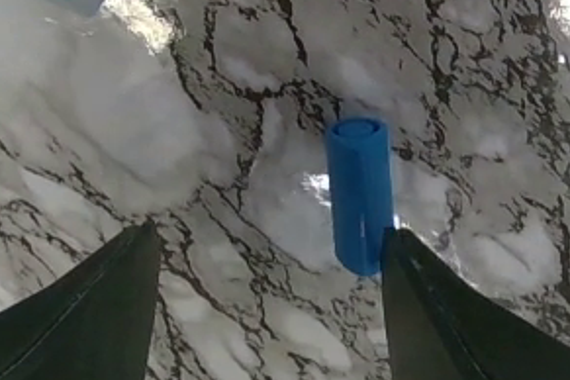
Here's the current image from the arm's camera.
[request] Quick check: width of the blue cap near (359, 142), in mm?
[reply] About 12 millimetres
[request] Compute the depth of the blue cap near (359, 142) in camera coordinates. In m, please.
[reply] About 0.146 metres
